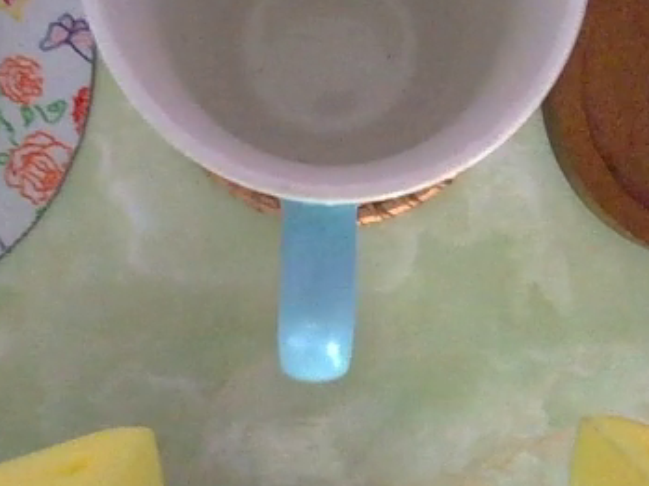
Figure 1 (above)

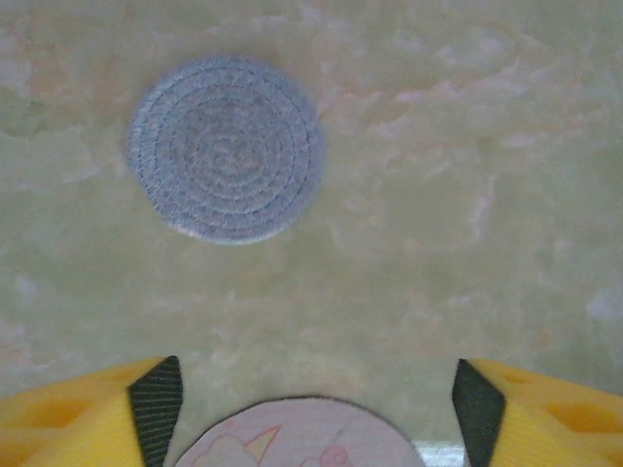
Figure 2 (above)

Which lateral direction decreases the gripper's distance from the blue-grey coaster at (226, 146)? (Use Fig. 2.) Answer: left
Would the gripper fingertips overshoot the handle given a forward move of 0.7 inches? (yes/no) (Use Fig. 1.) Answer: no
